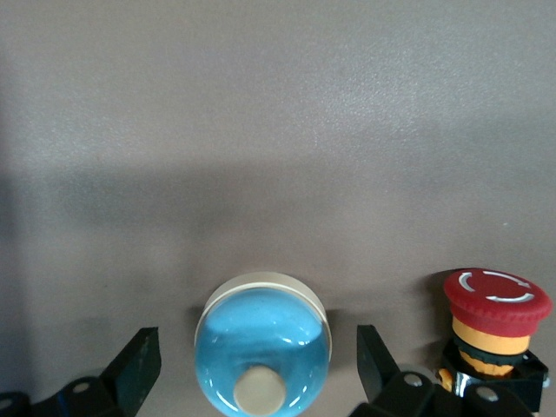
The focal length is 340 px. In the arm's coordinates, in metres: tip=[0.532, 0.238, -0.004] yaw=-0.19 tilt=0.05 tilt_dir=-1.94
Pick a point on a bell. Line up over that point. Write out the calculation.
Bell: at (262, 352)
Going straight down, the gripper lands at: (257, 332)
Offset right in the image ≈ 0.003 m
Offset up in the image ≈ 0.009 m (as if seen from straight overhead; perspective puts the point's pixel below the landing spot)
Image right, in the arm's axes = (cos(yaw), sin(yaw)) = (cos(-0.19), sin(-0.19)) = (0.982, -0.189)
Image up, in the arm's axes = (-sin(yaw), cos(yaw)) = (0.189, 0.982)
Move = offset right × image right + offset up × image up = 0.003 × (0.982, -0.189) + 0.009 × (0.189, 0.982) = (0.005, 0.008) m
New position = tip + move = (0.532, 0.238) + (0.005, 0.008) = (0.537, 0.246) m
Length of the move = √(0.005² + 0.008²) = 0.009 m
Lined up to begin with (within 0.02 m)? 0.009 < 0.02, so yes
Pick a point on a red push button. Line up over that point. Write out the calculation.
Red push button: at (495, 317)
Going straight down, the gripper lands at: (257, 332)
Offset right in the image ≈ 0.094 m
Offset up in the image ≈ 0.022 m
Image right, in the arm's axes = (cos(yaw), sin(yaw)) = (cos(-0.19), sin(-0.19)) = (0.982, -0.189)
Image up, in the arm's axes = (-sin(yaw), cos(yaw)) = (0.189, 0.982)
Move = offset right × image right + offset up × image up = 0.094 × (0.982, -0.189) + 0.022 × (0.189, 0.982) = (0.096, 0.004) m
New position = tip + move = (0.532, 0.238) + (0.096, 0.004) = (0.628, 0.242) m
Length of the move = √(0.096² + 0.004²) = 0.096 m
Lined up to begin with (within 0.02 m)? 0.096 ≥ 0.02, so no
